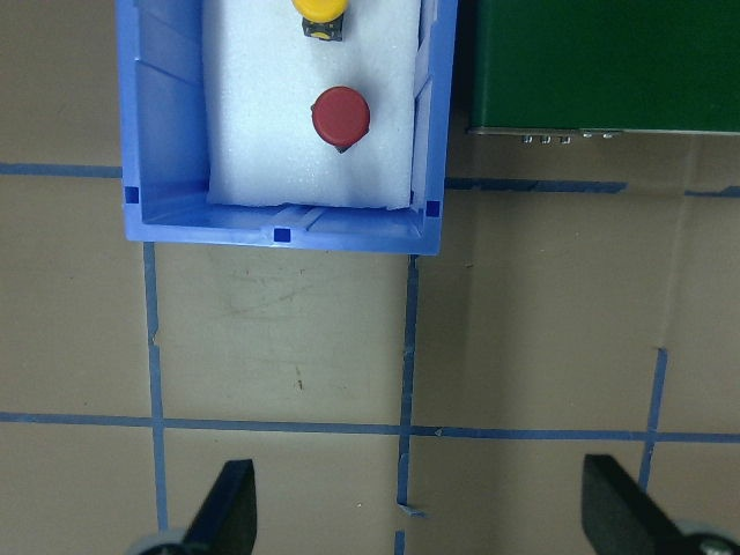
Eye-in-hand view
> If we only count the gripper's forward direction, how far is the red button near column 340, row 116 from the fingertips, in cm?
20.9 cm
> Going by the picture from the wrist, should the gripper shift up or shift down to point at the red button near column 340, row 116?
up
> How far left or right of the fingertips is the red button near column 340, row 116, in cm?
left 3.5 cm
